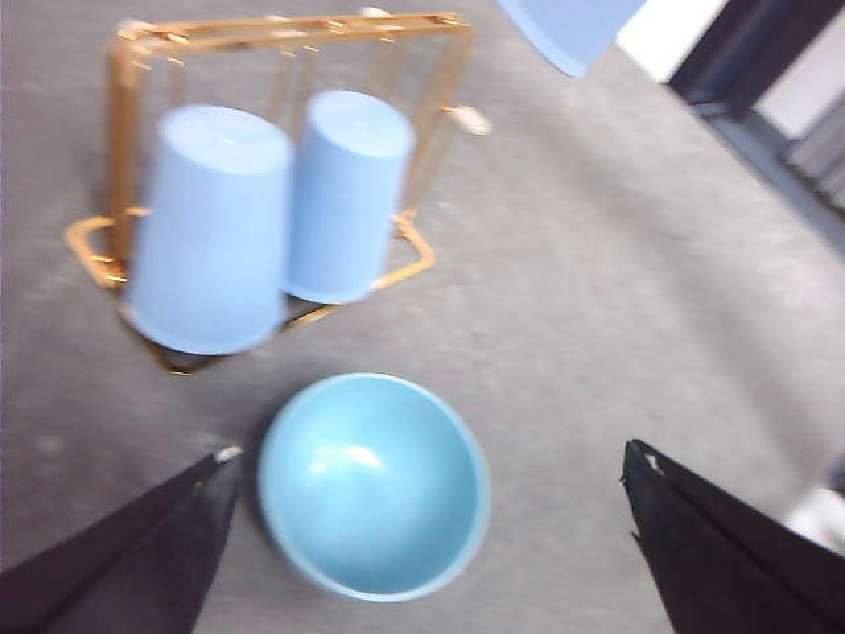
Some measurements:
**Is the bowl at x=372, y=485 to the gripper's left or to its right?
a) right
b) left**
b

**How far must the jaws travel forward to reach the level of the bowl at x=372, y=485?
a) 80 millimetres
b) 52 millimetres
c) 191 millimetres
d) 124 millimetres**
c

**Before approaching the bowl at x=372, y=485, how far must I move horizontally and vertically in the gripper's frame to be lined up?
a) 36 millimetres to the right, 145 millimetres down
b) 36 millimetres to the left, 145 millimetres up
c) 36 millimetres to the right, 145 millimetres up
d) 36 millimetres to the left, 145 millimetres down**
d

